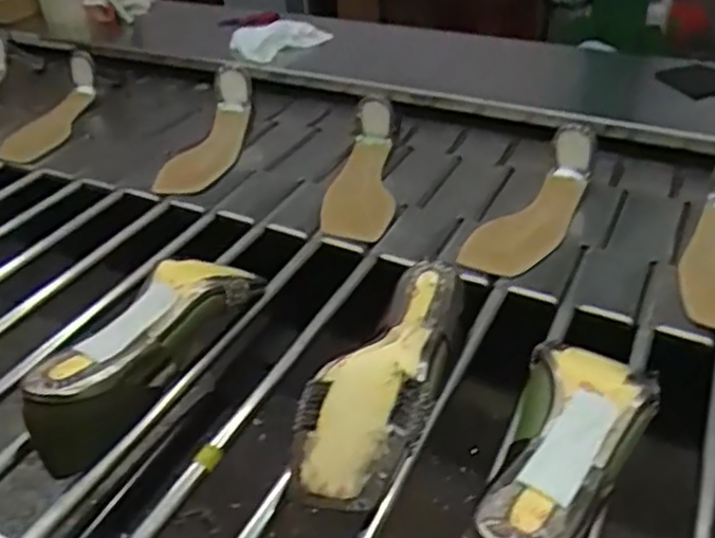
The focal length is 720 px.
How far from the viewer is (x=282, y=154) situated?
87.0 cm

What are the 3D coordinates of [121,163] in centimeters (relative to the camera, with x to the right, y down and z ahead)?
(-30.6, -13.6, 92.9)

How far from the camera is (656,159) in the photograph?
81.8 cm

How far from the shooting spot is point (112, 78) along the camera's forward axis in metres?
1.017

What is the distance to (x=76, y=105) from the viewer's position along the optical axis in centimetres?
94.2

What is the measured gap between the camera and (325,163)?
0.844 metres

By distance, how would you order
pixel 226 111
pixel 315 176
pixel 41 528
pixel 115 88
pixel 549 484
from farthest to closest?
pixel 115 88, pixel 226 111, pixel 315 176, pixel 41 528, pixel 549 484

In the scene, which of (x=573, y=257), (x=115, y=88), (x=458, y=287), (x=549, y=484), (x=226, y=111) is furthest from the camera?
(x=115, y=88)

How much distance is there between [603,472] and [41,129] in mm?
795

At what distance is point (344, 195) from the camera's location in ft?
2.506

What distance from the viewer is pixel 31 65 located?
3.440ft

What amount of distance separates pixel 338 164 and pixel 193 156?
0.584 ft

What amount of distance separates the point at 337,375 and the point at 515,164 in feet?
1.416

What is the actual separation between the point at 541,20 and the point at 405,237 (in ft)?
7.264

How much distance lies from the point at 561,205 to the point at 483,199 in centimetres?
8.1

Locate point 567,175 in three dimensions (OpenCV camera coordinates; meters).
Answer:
(0.223, -0.100, 0.762)

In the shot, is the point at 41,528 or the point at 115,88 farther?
the point at 115,88

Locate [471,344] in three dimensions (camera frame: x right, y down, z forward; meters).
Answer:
(0.094, 0.063, 0.594)

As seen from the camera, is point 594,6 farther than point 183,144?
Yes

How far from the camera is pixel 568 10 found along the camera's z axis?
8.620ft

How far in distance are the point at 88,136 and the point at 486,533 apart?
735mm

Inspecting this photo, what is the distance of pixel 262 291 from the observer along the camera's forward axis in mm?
636
